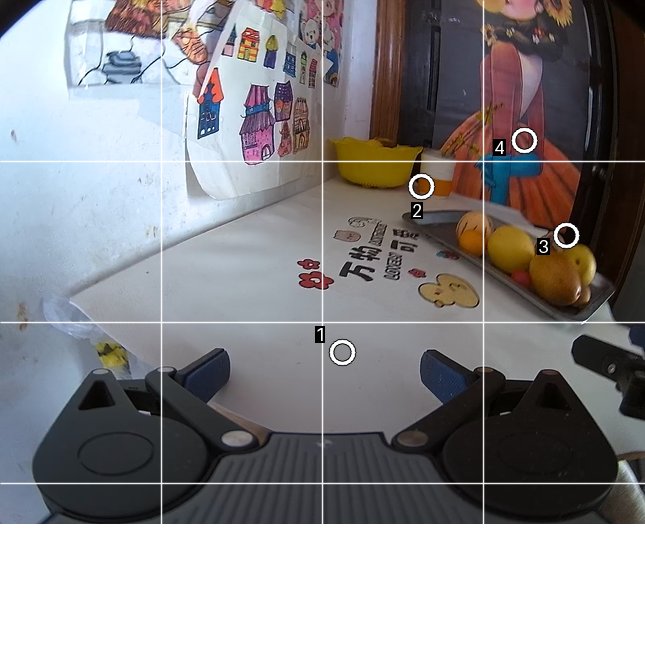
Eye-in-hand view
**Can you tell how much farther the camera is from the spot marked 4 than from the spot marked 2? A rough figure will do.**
Approx. 140 mm.

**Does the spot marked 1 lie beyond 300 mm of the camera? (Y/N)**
N.

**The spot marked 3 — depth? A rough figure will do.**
Approx. 857 mm.

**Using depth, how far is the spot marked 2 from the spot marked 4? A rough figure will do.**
Approx. 545 mm.

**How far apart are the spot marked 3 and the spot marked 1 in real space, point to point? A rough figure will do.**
Approx. 1157 mm.

